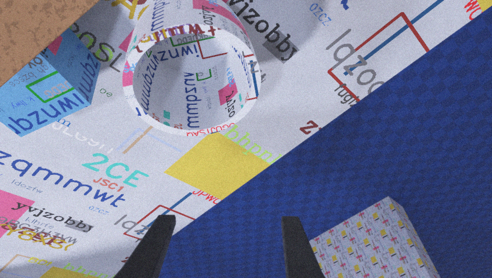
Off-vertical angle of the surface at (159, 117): 1°
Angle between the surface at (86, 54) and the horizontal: 90°
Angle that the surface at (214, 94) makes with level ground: 85°
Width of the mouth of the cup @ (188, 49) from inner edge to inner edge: 5.4 centimeters
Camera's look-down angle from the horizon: 45°
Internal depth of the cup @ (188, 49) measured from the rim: 4.5 centimeters
